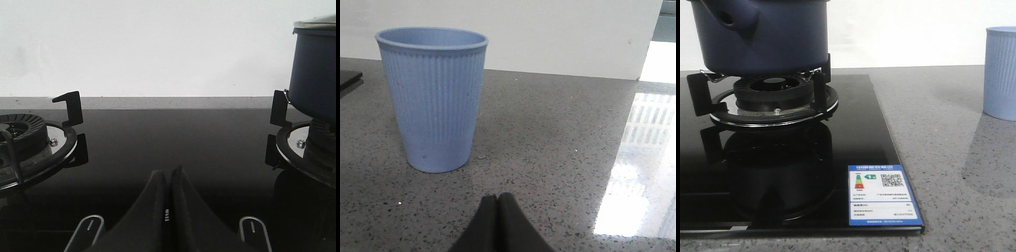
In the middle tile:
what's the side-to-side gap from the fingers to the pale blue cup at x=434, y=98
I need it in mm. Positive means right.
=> -46
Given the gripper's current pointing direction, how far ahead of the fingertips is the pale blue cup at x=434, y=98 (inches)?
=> 4.2
